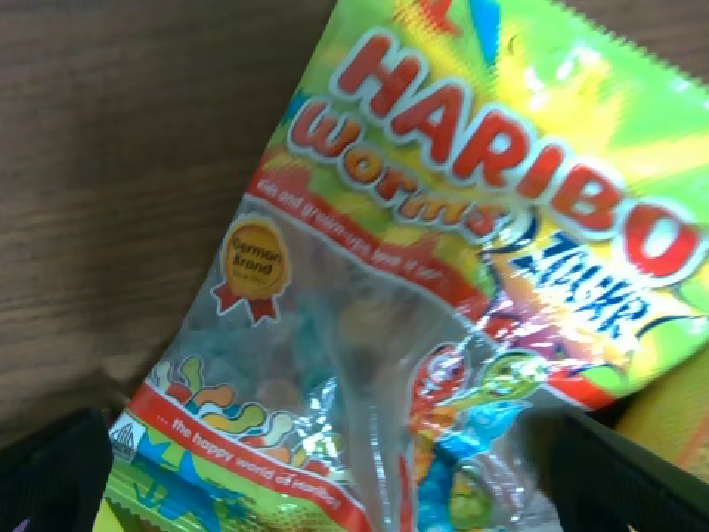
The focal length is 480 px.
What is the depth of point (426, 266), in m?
0.13
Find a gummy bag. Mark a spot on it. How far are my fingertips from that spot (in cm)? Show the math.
Where the fingertips would meet: pixel (320, 436), depth ~ 9.5 cm
Gummy bag: pixel (514, 226), depth ~ 12.6 cm
Ahead = object depth - fingertip depth = 12.6 - 9.5 = 3.1 cm
Right of the fingertips ~ 5.1 cm
Down from the fingertips ~ -4.4 cm
Distance = sqrt(ahead**2 + right**2 + down**2) = sqrt(3.1**2 + 5.1**2 + (-4.4)**2) = 7.4 cm
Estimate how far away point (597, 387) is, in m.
0.13
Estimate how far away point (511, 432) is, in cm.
13.6
